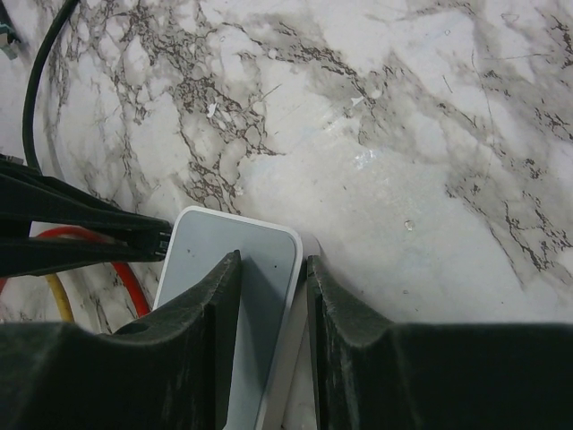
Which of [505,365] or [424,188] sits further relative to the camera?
[424,188]

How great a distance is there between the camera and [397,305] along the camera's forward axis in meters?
0.146

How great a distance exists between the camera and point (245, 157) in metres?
0.190

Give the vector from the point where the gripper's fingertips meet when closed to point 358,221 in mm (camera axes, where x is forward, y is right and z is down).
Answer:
(10, 37, -18)

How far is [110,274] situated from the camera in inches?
8.54

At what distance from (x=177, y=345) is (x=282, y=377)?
0.318 ft

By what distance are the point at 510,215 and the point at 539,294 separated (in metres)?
0.030

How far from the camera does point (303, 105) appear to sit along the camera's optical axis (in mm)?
180

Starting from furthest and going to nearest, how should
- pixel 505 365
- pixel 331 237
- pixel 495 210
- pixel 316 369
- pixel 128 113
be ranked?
pixel 128 113 → pixel 331 237 → pixel 495 210 → pixel 316 369 → pixel 505 365

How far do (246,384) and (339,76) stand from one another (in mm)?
149

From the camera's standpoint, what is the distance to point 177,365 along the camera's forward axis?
61mm

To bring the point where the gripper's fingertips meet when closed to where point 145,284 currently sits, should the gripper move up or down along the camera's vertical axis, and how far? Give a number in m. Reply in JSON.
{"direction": "down", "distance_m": 0.019}

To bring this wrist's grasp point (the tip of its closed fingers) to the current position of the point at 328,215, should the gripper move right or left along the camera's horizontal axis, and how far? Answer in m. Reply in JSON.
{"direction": "right", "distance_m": 0.024}

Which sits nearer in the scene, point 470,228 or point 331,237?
point 470,228

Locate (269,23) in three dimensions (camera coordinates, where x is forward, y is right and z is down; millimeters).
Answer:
(199, -11, -110)

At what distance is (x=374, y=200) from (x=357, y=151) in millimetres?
25

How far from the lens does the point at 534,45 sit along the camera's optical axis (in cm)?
14.2

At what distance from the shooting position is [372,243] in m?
0.155

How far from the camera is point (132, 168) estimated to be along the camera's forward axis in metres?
0.225

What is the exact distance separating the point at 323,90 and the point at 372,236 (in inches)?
3.09

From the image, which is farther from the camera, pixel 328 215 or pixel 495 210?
pixel 328 215

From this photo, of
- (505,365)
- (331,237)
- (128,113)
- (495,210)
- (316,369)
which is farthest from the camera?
(128,113)

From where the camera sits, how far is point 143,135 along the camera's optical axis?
225mm

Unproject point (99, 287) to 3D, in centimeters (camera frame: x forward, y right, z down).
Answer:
(21.9, -11.9, 4.4)

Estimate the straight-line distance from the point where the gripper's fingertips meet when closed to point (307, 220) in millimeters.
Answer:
30

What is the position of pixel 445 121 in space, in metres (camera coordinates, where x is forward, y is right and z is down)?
(0.151, 0.067, -0.042)

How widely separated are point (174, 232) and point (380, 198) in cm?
9.8
